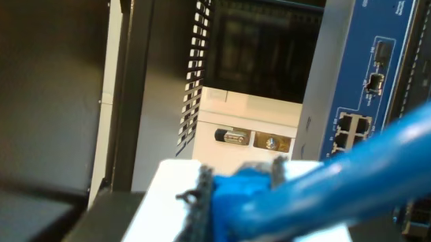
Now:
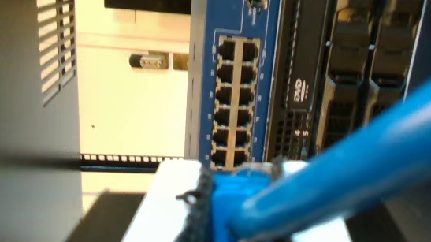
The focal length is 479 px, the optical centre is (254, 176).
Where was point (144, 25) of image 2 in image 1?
[233, 104]
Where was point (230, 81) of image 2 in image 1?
[344, 146]
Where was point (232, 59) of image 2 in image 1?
[347, 130]
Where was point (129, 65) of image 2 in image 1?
[214, 138]
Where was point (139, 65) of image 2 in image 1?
[223, 139]
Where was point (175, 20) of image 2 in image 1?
[263, 103]
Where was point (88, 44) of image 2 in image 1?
hidden
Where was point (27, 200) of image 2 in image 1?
hidden
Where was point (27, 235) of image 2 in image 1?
out of view
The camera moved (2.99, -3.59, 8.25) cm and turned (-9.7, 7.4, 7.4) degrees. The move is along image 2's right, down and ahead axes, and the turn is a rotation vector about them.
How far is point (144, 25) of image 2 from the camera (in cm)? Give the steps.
Match in image 1: (233, 104)
Lens distortion: small
Without the rotation = (233, 104) rotated by (9.7, -7.4, -7.4) degrees = (153, 24)
Parallax in x = 153 - 144 = 9 px, too small to triangulate
Depth by eye ≈ 285.3 cm
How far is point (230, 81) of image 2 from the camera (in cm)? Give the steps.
Match in image 1: (344, 146)
Lens distortion: small
Without the rotation = (344, 146) rotated by (9.7, -7.4, -7.4) degrees = (273, 57)
Parallax in x = 273 - 230 = 43 px
Pixels from centre = 273 - 254 = 19 px
Depth = (focal length × move right - pixels from centre × move ahead) / parallax = (479 × 2.99 - 19 × 8.25) / 43 = (1432.21 - 156.75) / 43 = 1275.46 / 43 = 29.7 cm
